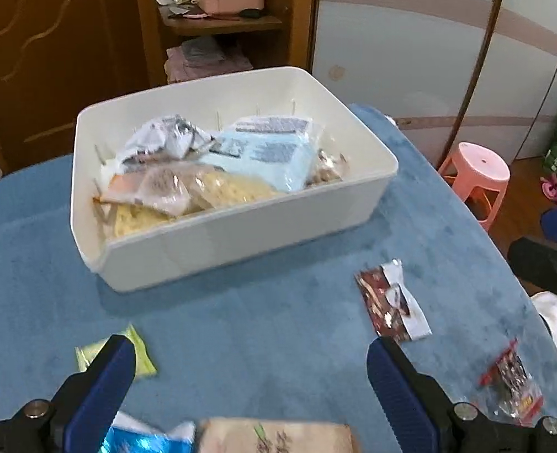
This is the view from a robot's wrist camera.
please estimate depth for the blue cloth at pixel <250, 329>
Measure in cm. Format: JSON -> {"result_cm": 28.6}
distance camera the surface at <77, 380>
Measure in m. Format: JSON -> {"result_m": 0.074}
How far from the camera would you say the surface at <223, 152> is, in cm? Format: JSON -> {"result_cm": 39.8}
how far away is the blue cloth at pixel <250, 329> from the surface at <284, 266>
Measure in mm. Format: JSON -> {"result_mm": 74}
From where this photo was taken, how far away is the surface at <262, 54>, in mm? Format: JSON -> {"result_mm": 980}
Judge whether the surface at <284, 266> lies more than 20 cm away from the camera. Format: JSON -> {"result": true}
